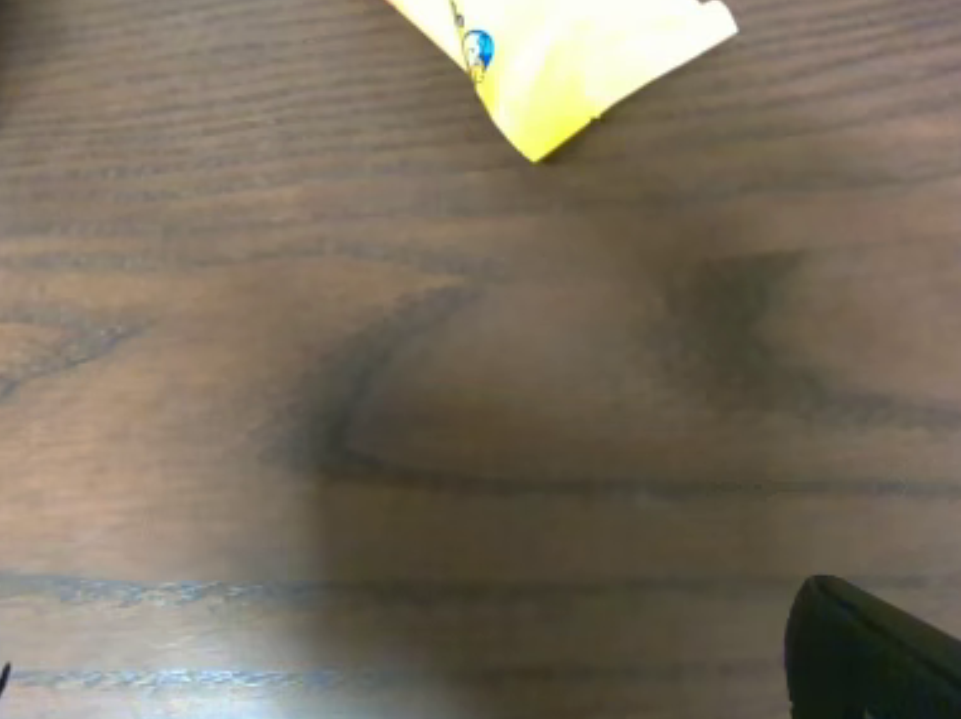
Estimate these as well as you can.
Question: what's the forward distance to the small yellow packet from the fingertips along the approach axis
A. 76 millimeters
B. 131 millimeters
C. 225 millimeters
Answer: B

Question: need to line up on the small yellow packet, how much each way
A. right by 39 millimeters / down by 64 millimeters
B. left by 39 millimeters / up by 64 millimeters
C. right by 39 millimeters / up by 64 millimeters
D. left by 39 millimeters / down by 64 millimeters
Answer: C

